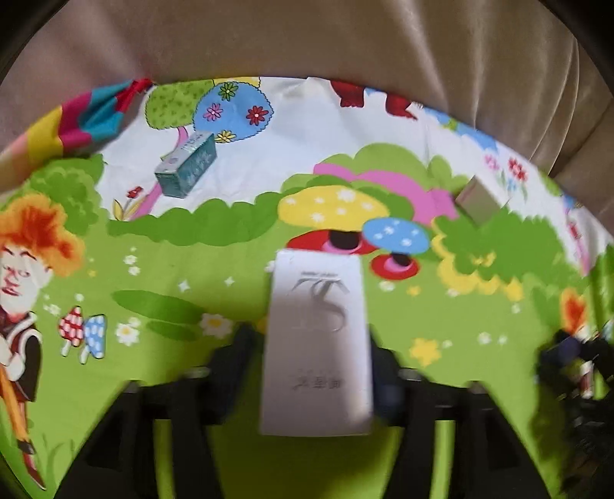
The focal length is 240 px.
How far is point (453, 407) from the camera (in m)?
0.06
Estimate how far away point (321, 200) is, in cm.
18.8
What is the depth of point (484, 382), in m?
0.11
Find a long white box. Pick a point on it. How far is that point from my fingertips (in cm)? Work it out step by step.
Where the fingertips would meet: at (302, 326), depth: about 13.1 cm
Long white box: at (318, 299), depth: about 9.9 cm
Forward = object depth - fingertip depth = 9.9 - 13.1 = -3.2 cm
Right of the fingertips: about 0.7 cm
Down from the fingertips: about -2.0 cm
Distance = sqrt(forward^2 + right^2 + down^2) = sqrt((-3.2)^2 + 0.7^2 + (-2.0)^2) = 3.8 cm
